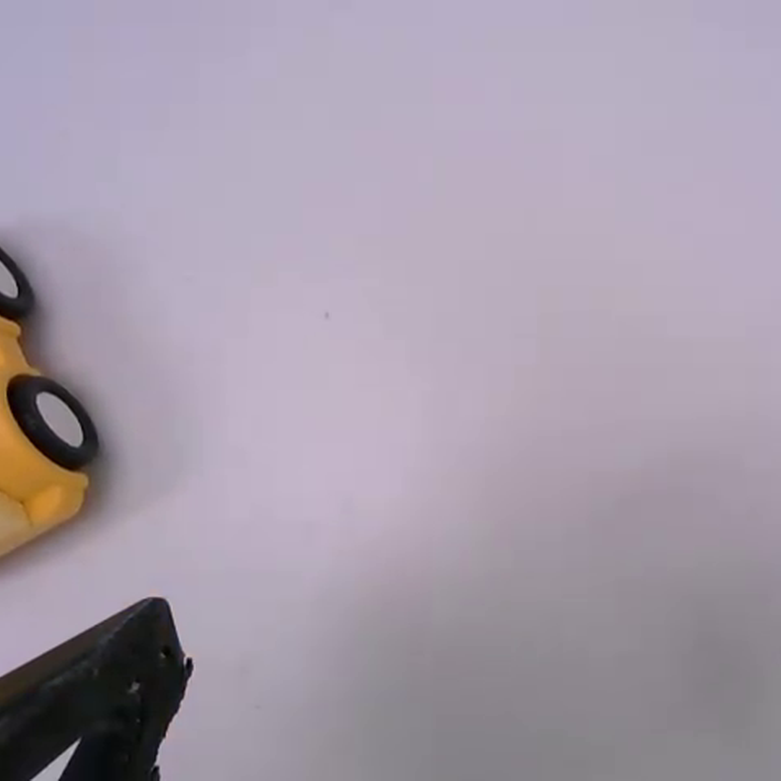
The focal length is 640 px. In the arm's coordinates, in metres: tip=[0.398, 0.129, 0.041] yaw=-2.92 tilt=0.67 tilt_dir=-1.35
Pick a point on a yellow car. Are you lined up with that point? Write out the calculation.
Yellow car: pixel (31, 438)
Going straight down, the gripper lands at: (491, 592)
Offset right in the picture ≈ -0.110 m
Offset up in the picture ≈ 0.037 m
Picture right, in the arm's axes = (cos(yaw), sin(yaw)) = (cos(-2.92), sin(-2.92)) = (-0.976, -0.220)
Picture up, in the arm's axes = (-sin(yaw), cos(yaw)) = (0.220, -0.976)
Move = offset right × picture right + offset up × picture up = -0.110 × (-0.976, -0.220) + 0.037 × (0.220, -0.976) = (0.115, -0.012) m
New position = tip + move = (0.398, 0.129) + (0.115, -0.012) = (0.513, 0.117) m
Length of the move = √(0.115² + (-0.012)²) = 0.116 m
Lined up (within 0.02 m)? 0.116 ≥ 0.02, so no
